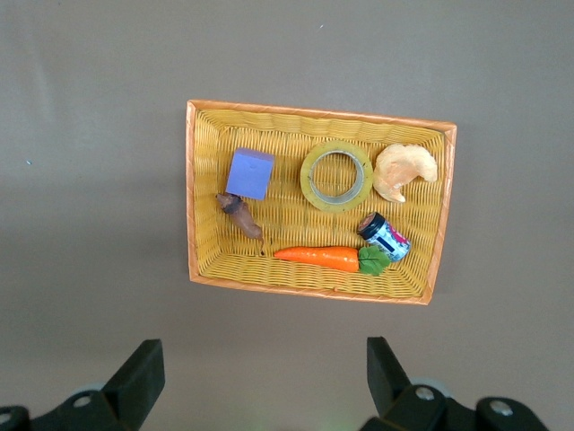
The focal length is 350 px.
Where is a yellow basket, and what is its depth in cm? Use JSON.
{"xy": [226, 259], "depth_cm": 57.7}
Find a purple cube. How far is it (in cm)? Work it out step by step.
Pixel: (247, 181)
Endpoints: (244, 196), (255, 151)
Apparent span = √((255 − 244)² + (196 − 151)²) = 46 px
Physical span ≈ 6.8 cm
Distance from the camera = focal length × physical span / apparent span = 350 × 6.8 / 46 = 51.7 cm
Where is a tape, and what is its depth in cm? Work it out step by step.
Pixel: (343, 202)
Endpoints: (300, 176), (372, 176)
Apparent span = 372 − 300 = 72 px
Physical span ≈ 10.3 cm
Distance from the camera = focal length × physical span / apparent span = 350 × 10.3 / 72 = 50.1 cm
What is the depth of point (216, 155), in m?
0.538
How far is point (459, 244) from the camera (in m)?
0.559
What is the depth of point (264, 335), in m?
0.613
